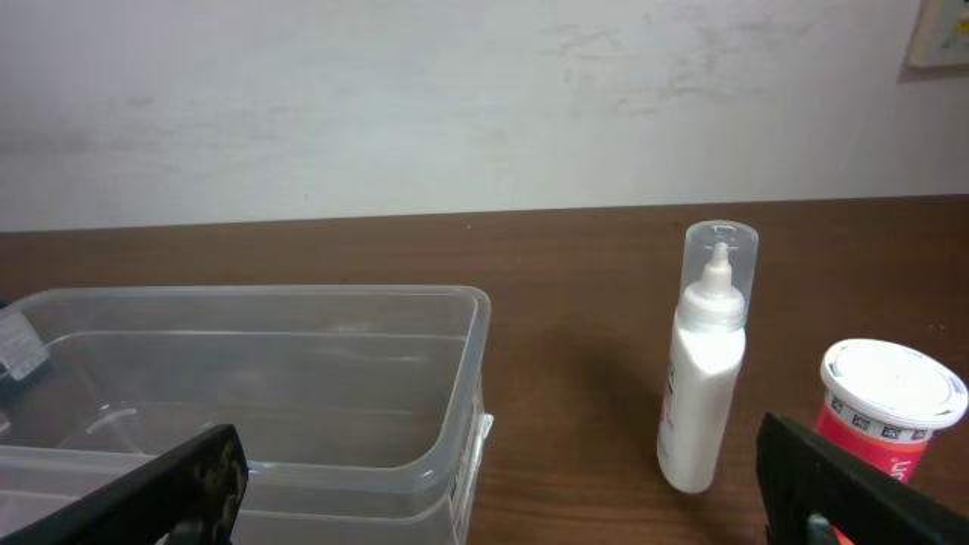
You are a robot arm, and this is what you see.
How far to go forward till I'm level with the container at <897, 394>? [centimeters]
7 centimeters

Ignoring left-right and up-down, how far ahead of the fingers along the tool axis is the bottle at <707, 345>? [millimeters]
116 millimeters

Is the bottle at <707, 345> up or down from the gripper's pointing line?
Down

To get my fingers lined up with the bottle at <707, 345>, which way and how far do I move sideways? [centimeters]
10 centimeters right

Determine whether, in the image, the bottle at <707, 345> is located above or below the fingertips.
Above

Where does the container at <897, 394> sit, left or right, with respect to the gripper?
Right

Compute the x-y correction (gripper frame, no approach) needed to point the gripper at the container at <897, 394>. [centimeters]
15 centimeters right; 4 centimeters down

